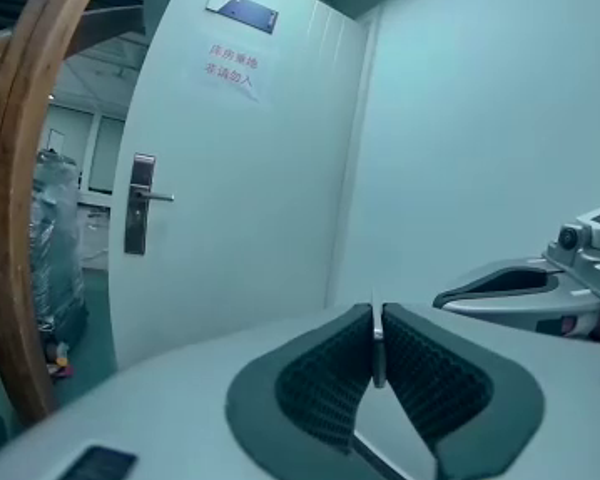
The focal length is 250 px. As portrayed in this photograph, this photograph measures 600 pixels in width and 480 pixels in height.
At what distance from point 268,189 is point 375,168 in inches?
18.08

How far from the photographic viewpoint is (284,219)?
110.8 cm

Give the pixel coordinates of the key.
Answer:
(378,335)

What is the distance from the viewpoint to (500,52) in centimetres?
50.5

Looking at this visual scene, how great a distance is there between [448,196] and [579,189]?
1.342 ft

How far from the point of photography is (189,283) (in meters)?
1.016

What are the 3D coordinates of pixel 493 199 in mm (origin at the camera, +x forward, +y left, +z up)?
(604, -575, 101)

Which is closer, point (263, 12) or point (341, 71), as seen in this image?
point (263, 12)

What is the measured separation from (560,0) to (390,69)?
0.749m

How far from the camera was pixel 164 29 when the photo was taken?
73.9 cm

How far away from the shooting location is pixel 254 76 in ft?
2.987

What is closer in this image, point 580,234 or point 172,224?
point 580,234

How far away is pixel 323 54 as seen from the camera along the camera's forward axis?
97.8 cm

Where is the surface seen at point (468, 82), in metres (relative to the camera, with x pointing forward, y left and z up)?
(0.621, -0.561, 0.535)

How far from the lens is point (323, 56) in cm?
98.0

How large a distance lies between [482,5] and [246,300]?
1539 millimetres

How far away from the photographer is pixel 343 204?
3.836 ft

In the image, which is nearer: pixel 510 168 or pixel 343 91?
pixel 510 168
